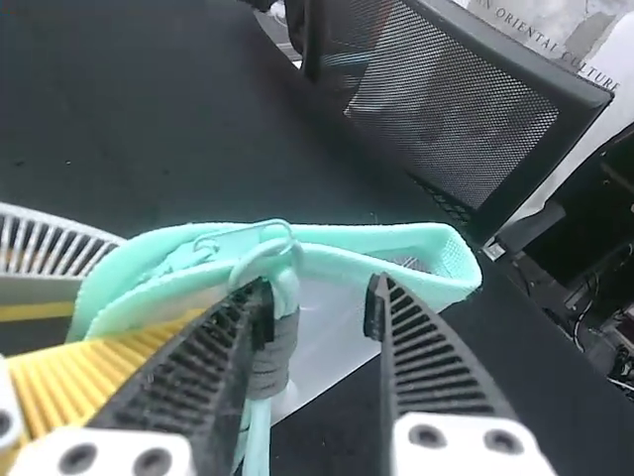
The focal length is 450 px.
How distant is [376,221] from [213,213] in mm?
166

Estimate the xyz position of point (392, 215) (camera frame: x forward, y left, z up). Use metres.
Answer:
(0.474, -0.086, 0.016)

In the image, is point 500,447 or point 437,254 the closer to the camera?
point 500,447

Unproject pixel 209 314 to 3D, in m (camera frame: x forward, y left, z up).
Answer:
(0.106, 0.024, -0.020)

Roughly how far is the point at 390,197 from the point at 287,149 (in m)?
0.125

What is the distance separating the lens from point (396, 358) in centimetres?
9.4

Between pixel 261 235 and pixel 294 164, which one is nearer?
pixel 261 235

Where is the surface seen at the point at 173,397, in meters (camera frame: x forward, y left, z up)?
(0.084, 0.025, -0.031)

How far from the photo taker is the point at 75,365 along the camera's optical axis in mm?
105

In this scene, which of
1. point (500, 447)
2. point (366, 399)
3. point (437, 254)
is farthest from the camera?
point (366, 399)

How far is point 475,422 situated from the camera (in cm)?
7.6

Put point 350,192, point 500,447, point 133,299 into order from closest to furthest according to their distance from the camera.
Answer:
point 500,447
point 133,299
point 350,192

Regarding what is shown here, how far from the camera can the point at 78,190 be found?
1.241 ft

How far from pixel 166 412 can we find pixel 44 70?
49.0 cm

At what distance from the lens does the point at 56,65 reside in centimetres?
46.7

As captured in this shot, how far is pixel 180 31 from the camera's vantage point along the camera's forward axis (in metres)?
0.577

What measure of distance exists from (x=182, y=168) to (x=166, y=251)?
0.326 meters

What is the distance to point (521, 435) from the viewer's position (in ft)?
0.247

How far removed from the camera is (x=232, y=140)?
476 mm

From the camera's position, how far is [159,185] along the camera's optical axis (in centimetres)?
40.8

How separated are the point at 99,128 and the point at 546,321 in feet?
1.544

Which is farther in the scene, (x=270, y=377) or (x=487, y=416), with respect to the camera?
(x=270, y=377)
